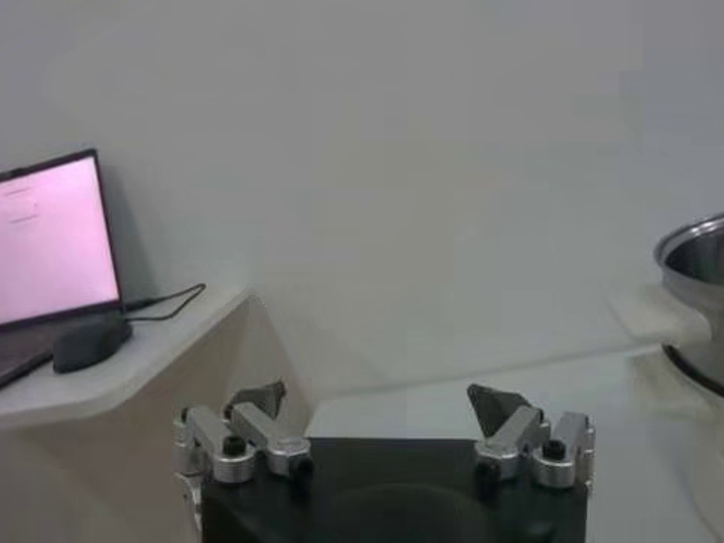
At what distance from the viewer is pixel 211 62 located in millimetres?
677

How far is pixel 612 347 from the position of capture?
2.218 feet

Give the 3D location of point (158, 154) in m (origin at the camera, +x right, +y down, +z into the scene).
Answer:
(-0.303, -0.174, 0.721)

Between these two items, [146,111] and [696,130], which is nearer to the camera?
[696,130]

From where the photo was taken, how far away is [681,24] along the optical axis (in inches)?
22.84

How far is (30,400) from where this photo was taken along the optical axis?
1.489 ft

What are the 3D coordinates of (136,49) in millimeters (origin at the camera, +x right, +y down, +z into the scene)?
(-322, -317, 689)

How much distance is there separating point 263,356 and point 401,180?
0.348 meters

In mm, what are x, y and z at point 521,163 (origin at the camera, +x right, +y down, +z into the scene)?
(212, -144, 645)

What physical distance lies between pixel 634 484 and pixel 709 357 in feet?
0.637

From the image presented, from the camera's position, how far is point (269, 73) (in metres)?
0.669

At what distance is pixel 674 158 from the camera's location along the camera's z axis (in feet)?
2.019

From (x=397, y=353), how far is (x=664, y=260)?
41.9cm

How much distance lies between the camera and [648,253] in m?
0.646

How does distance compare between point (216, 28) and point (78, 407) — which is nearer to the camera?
point (78, 407)

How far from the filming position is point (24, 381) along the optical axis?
0.515 metres

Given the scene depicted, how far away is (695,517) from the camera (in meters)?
0.397

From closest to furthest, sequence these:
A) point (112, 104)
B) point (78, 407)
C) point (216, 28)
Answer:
1. point (78, 407)
2. point (216, 28)
3. point (112, 104)

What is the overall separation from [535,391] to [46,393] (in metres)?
0.557

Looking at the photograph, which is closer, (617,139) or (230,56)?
(617,139)

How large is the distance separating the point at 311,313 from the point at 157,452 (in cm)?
38.9

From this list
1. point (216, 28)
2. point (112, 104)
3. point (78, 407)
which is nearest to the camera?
point (78, 407)

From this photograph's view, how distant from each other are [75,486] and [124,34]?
778 millimetres
